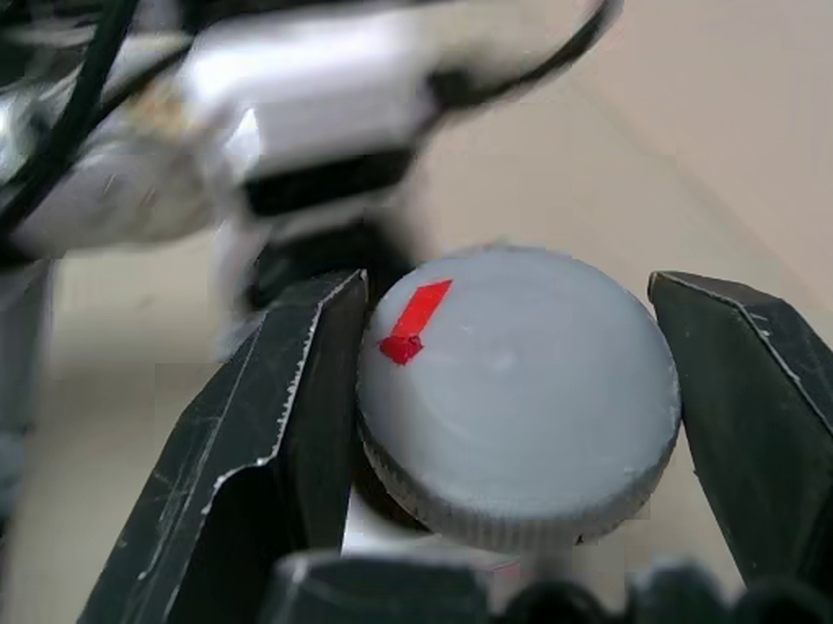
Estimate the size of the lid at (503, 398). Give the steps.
Actual span ≈ 4.3 cm
Endpoints: (357, 398), (680, 398)
Span in the image = 680 - 357 = 323 px
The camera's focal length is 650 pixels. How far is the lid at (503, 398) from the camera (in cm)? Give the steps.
Distance = focal length * actual span / span in the image = 650 * 4.3 / 323 = 8.7 cm
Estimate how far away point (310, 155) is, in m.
0.141
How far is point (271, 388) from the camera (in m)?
0.066
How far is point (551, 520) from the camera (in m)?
0.075
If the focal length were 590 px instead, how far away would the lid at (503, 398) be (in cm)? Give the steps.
Distance = focal length * actual span / span in the image = 590 * 4.3 / 323 = 7.9 cm
